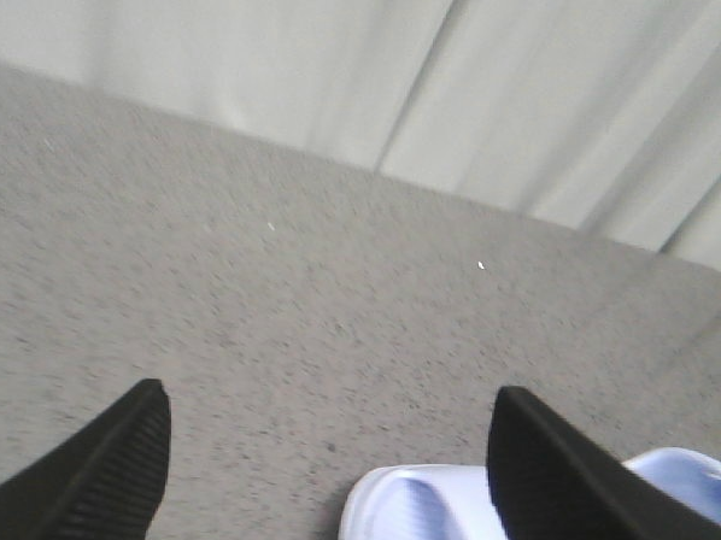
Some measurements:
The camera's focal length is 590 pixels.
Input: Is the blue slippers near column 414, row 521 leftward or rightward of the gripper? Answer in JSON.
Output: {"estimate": "right"}
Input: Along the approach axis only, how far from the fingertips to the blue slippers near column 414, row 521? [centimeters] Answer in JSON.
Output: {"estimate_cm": 9.6}
